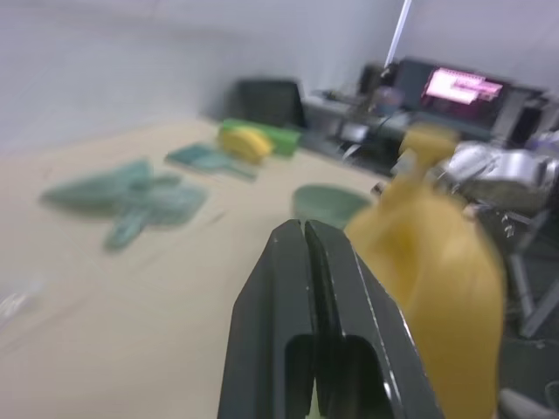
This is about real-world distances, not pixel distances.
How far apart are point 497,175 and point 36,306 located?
499 millimetres

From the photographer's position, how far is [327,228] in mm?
85

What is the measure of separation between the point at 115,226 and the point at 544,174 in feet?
1.73

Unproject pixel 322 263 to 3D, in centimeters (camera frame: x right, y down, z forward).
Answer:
(0.9, 1.1, 7.3)

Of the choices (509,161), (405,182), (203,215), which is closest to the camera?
(405,182)

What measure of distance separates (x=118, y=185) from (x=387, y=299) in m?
0.55

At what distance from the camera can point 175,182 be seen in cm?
53.8

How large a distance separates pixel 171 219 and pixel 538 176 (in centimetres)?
46.3

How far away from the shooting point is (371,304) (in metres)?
0.06

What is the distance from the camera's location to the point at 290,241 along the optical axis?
0.08m

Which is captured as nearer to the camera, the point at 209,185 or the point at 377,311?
the point at 377,311

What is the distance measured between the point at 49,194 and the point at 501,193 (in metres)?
0.60

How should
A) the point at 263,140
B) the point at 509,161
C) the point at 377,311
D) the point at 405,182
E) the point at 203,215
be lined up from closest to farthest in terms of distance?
the point at 377,311
the point at 405,182
the point at 509,161
the point at 203,215
the point at 263,140

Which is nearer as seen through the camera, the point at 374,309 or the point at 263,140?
the point at 374,309

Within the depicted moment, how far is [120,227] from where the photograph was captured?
45.6 centimetres

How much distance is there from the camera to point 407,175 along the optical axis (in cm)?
22.7

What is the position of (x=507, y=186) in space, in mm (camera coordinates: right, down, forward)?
(257, -28, 385)

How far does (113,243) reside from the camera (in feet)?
1.41

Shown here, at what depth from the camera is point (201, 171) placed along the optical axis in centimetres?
66.9

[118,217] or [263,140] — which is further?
[263,140]

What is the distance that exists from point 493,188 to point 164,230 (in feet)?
1.35

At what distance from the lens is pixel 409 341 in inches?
2.41

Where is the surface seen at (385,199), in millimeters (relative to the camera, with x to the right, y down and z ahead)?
(72, -8, 234)
